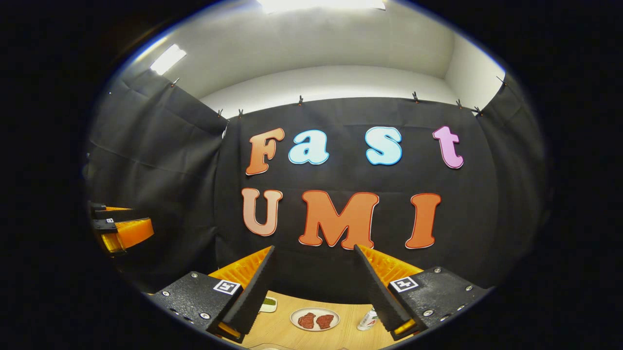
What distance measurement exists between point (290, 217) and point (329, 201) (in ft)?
0.721

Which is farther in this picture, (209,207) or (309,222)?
(209,207)

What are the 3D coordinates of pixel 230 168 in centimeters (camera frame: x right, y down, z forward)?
(-55.7, -7.5, 93.4)

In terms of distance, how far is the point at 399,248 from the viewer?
562mm

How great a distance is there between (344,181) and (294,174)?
0.263 metres

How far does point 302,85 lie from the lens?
1.564m

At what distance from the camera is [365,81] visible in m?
1.408

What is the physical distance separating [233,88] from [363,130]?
238.1cm

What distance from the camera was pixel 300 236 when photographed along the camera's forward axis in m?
0.716

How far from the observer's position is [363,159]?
720 millimetres

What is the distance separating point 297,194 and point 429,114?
0.939 metres

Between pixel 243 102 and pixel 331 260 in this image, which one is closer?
pixel 331 260

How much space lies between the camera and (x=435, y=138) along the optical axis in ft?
2.042

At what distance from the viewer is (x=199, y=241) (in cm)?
79.1

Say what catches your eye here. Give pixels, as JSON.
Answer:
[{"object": "plate", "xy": [315, 319]}]

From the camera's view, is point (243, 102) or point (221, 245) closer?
point (221, 245)

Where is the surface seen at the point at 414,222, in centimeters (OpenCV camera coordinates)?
(46.0, 23.0, 57.2)

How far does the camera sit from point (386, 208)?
0.632 meters
